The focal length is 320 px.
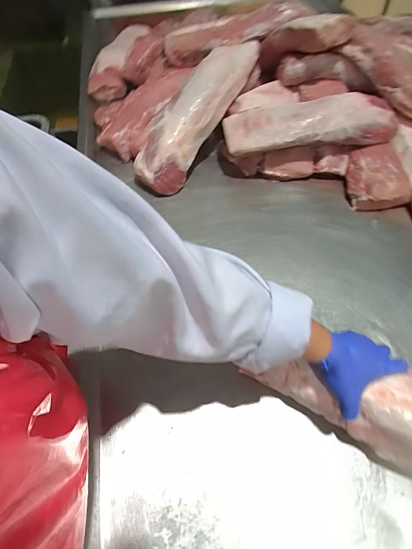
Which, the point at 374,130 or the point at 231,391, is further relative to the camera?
the point at 374,130

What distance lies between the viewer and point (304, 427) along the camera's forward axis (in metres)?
0.510

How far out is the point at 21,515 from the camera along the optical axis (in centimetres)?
22.8

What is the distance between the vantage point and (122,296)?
25.7cm

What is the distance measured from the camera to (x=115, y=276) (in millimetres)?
243

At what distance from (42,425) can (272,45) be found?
3.363 feet

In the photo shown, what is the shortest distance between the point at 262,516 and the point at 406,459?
0.212 meters

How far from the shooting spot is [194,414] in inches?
20.82

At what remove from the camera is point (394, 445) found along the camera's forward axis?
443mm

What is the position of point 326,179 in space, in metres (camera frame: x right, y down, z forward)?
(0.313, -0.247, 0.841)

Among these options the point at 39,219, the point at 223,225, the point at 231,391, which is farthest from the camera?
the point at 223,225

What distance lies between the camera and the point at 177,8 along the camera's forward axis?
1.503m

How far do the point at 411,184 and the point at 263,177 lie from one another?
0.342 meters

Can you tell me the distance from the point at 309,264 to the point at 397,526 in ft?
1.434

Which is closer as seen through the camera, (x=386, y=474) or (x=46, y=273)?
(x=46, y=273)

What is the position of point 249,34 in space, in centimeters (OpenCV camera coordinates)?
(12.3, -67.0, 90.5)

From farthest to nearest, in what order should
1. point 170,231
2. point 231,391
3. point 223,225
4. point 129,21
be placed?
point 129,21 → point 223,225 → point 231,391 → point 170,231

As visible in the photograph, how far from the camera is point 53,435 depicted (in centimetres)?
28.0

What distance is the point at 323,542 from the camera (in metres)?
0.428

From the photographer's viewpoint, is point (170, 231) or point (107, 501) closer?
point (170, 231)

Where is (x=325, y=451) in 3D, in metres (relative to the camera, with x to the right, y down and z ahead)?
(0.181, 0.266, 0.489)

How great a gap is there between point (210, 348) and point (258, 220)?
0.487 meters

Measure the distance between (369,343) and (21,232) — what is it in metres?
0.472
